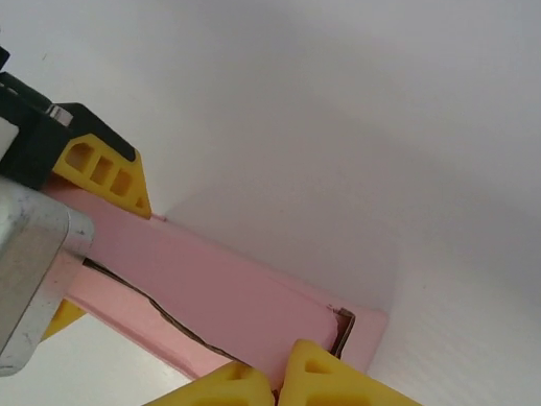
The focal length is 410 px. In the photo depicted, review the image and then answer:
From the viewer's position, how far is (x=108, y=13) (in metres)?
0.333

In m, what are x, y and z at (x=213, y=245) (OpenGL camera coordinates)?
(-0.033, -0.025, -0.238)

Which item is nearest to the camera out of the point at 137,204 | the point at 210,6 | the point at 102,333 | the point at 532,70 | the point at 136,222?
the point at 136,222

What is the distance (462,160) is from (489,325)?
0.261ft

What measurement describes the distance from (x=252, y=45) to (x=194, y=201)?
10.9cm

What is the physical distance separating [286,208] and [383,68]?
9.6 centimetres

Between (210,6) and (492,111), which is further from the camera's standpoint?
(210,6)

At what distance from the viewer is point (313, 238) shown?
0.724 ft

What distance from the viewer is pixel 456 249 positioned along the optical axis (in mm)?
192

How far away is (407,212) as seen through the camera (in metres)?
0.205

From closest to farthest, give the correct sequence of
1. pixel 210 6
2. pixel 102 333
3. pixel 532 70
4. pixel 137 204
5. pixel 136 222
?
pixel 136 222, pixel 137 204, pixel 532 70, pixel 102 333, pixel 210 6

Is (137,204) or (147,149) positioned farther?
(147,149)

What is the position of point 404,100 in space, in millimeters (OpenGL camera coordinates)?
(72, 55, -221)

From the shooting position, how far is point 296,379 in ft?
0.248

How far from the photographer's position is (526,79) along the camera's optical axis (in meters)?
0.201

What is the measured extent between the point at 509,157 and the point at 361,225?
7.7cm

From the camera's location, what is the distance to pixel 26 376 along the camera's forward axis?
270mm

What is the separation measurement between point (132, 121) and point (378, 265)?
0.198 m

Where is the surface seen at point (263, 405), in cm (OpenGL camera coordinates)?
(-0.1, -3.4, -6.7)

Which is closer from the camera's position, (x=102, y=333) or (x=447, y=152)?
(x=447, y=152)

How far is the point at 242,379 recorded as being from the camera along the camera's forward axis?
0.078 metres

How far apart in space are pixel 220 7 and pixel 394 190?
18.0cm

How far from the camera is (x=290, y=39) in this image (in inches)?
10.22
